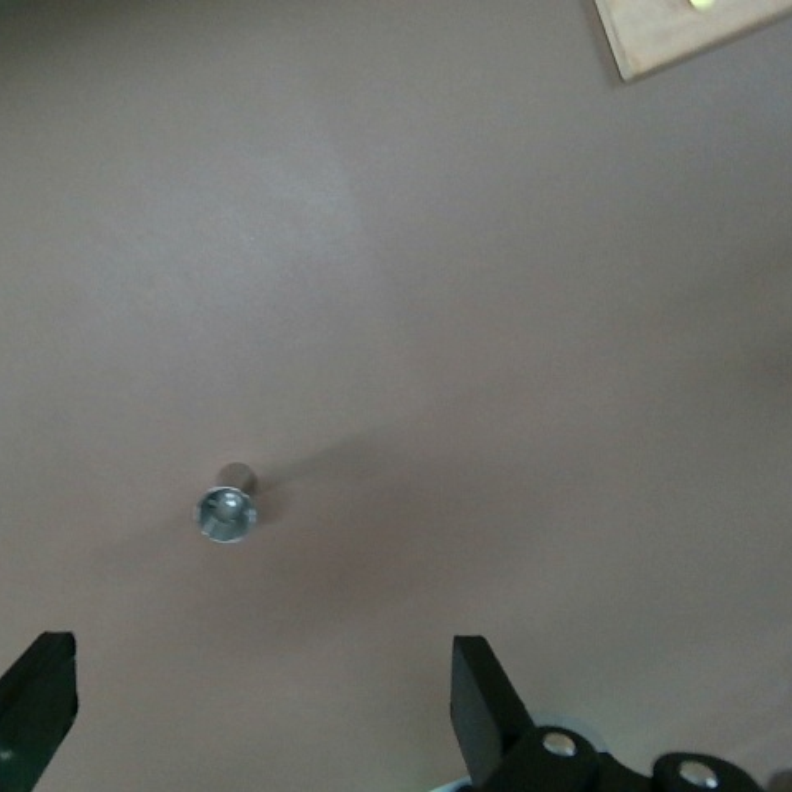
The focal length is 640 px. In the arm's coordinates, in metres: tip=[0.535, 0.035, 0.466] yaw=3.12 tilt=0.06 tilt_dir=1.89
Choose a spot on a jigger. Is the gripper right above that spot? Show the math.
Jigger: pixel (226, 510)
Where the gripper would land: (287, 394)
Offset right in the picture ≈ -0.051 m
Offset up in the picture ≈ -0.083 m
Picture right, in the arm's axes = (cos(yaw), sin(yaw)) = (cos(3.12), sin(3.12)) = (-1.000, 0.022)
Picture up, in the arm's axes = (-sin(yaw), cos(yaw)) = (-0.022, -1.000)
Move = offset right * picture right + offset up * picture up = -0.051 * (-1.000, 0.022) + (-0.083) * (-0.022, -1.000) = (0.053, 0.082) m
Target = tip + move = (0.535, 0.035) + (0.053, 0.082) = (0.588, 0.117) m
Length of the move = sqrt(0.053^2 + 0.082^2) = 0.098 m
Lined up (within 0.02 m)? 0.098 >= 0.02, so no
